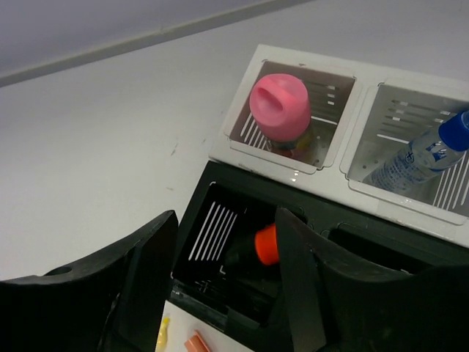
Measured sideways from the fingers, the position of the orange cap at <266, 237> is 3 centimetres right.
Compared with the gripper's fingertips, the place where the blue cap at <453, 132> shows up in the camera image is higher.
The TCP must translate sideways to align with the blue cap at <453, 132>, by 15 centimetres right.
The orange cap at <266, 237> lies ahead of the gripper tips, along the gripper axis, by 3 centimetres.
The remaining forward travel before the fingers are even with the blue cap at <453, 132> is 6 centimetres.
